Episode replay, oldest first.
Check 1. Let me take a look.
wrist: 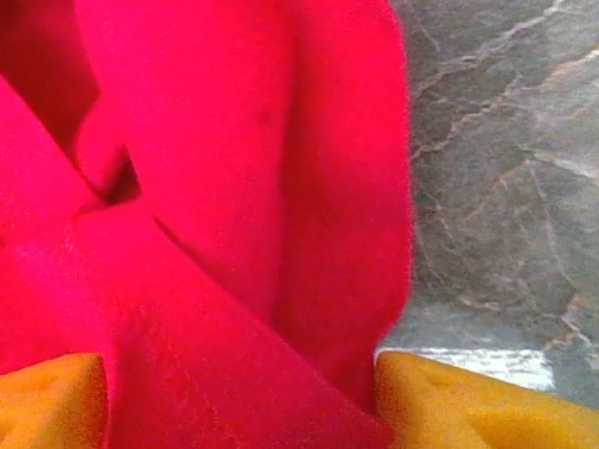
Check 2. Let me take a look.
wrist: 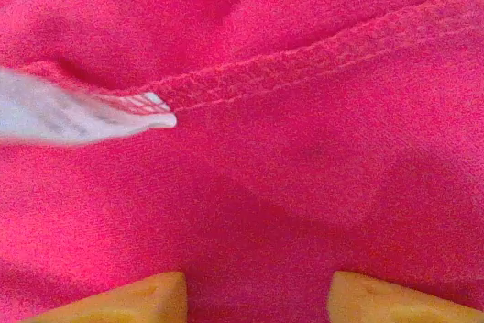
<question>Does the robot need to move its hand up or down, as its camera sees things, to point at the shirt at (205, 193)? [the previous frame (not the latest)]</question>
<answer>up</answer>
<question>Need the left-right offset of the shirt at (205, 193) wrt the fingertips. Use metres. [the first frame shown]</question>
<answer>left: 0.006 m</answer>
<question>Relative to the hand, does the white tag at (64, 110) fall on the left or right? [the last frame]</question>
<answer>left</answer>
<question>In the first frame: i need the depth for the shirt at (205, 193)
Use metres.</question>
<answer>0.091 m</answer>
